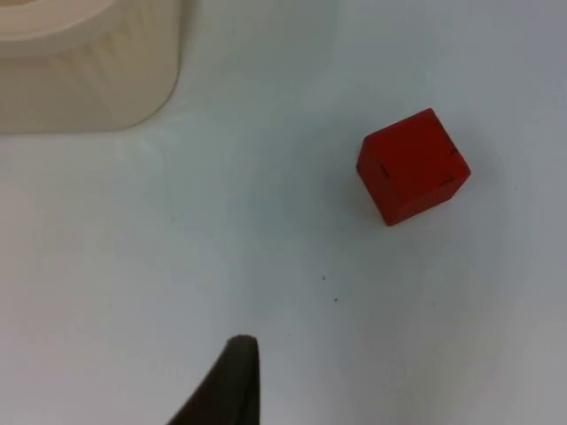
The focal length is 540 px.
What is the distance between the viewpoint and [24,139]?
40.2 centimetres

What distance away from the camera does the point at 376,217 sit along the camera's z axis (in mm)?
380

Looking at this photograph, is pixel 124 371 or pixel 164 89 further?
pixel 164 89

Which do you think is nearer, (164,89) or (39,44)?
(39,44)

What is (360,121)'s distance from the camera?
15.85 inches

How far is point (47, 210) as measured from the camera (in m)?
0.385

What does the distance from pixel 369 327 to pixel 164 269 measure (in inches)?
5.69

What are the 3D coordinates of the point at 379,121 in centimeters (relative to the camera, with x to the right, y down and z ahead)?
(7.2, -7.9, 40.2)

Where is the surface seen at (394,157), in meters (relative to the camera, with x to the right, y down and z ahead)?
(0.070, -0.044, 0.336)

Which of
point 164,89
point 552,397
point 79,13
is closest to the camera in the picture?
point 79,13

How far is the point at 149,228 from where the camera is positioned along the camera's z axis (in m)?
0.380

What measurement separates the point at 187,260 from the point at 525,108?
0.272 meters

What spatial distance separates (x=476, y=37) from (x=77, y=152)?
0.315m

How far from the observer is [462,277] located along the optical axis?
1.203 feet

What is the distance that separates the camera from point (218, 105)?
0.408 m

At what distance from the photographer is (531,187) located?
1.265 feet

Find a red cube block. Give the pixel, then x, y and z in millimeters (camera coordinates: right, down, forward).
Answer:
(411, 166), at (80, -38, 334)

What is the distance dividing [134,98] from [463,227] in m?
0.243
